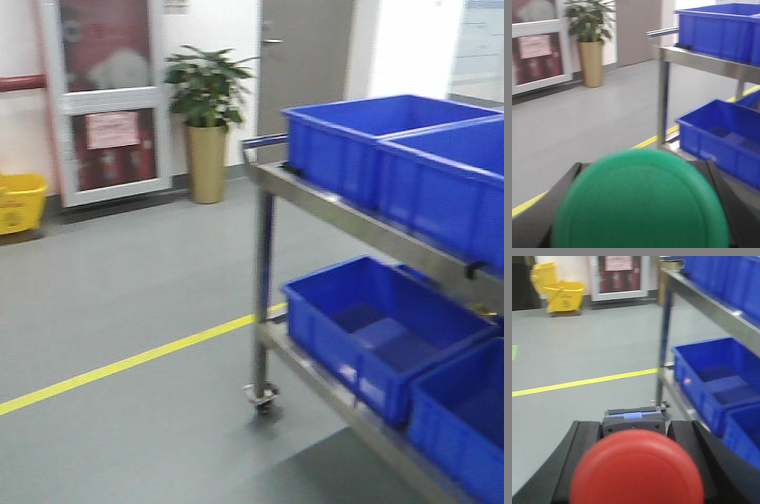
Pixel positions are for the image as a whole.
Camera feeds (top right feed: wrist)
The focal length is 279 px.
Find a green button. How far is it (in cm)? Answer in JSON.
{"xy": [639, 212], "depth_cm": 7.3}
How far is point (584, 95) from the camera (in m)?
3.150
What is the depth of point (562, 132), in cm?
239.6
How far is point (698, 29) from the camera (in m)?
1.103
